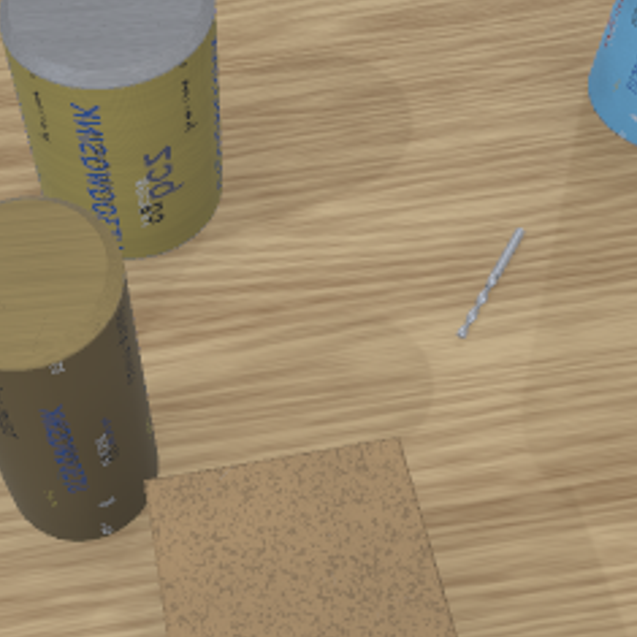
Q: how far is it the can at (47, 361) to the box at (307, 635)
A: ~9.3 centimeters
Q: how far is it the spot at pixel (153, 307) to the spot at pixel (622, 605)
A: ~19.1 centimeters
Q: how far is it the spot at pixel (554, 304) to the spot at pixel (90, 516)
A: ~19.2 centimeters
Q: how far is it the spot at pixel (272, 280) to the spot at pixel (248, 66)
A: ~11.3 centimeters
